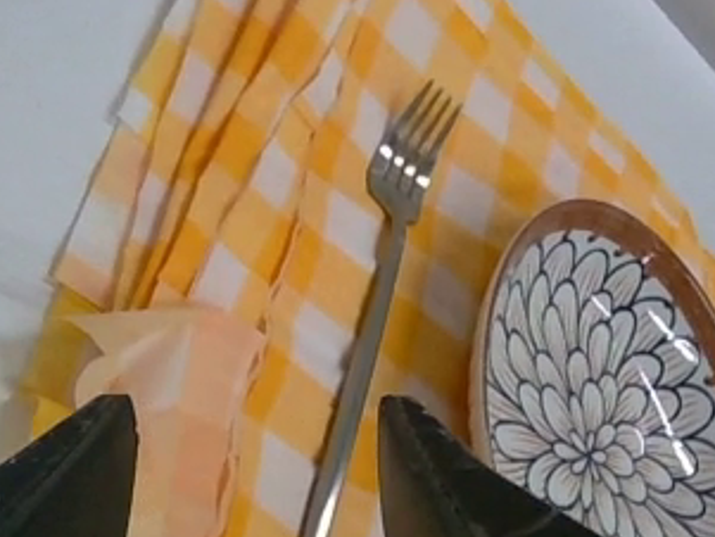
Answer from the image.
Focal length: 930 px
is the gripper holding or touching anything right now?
The gripper doesn't appear to be holding anything; its dark fingers are open over the checkered cloth.
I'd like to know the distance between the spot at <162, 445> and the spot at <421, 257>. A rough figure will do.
About 6 in
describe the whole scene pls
Yellow-orange and white checkered cloth is laid in folds over a pale surface, with a silver fork lying on it, tines toward the top. On the right is a brown-rimmed dish with a black and white petal design. Two dark gripper fingers poke in from the bottom edge.
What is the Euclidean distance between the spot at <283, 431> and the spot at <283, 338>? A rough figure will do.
About 1 in
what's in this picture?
A wrist-camera view of a metal fork on yellow and white checkered cloth, with a petal-patterned dish to the right and dark gripper fingers at the bottom.
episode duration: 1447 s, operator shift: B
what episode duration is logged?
1447 s
